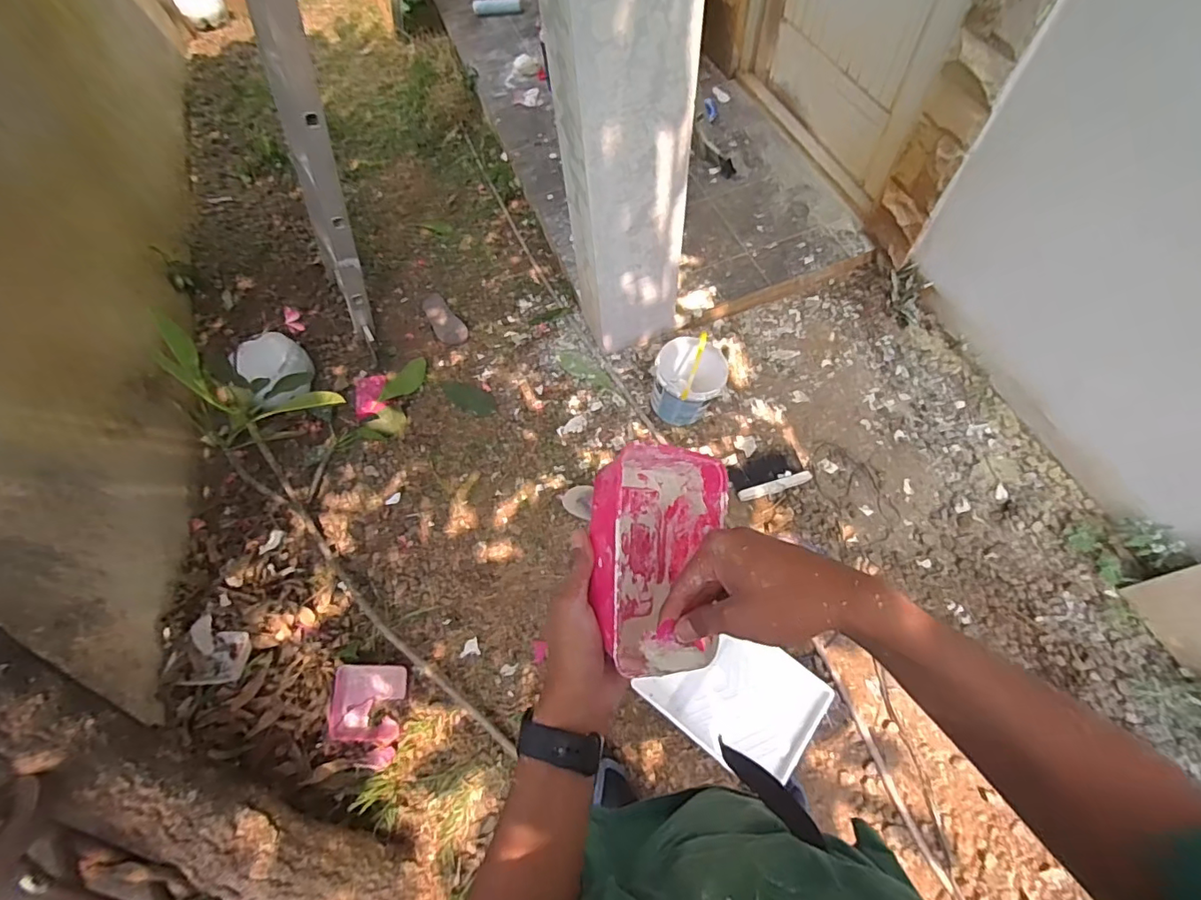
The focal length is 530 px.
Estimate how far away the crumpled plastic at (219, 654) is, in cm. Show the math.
Edges: (186, 648), (252, 648)
Physical size ≈ 15.8 cm
Apparent size = 252 − 186 = 66 px
Distance = focal length × physical size / apparent size = 530 × 15.8 / 66 = 126.9 cm
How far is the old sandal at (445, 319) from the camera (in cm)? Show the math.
Edges: (424, 299), (461, 343)
Physical size ≈ 20.1 cm
Apparent size = √((461 − 424)² + (343 − 299)²) = 57 px
Distance = focal length × physical size / apparent size = 530 × 20.1 / 57 = 186.9 cm
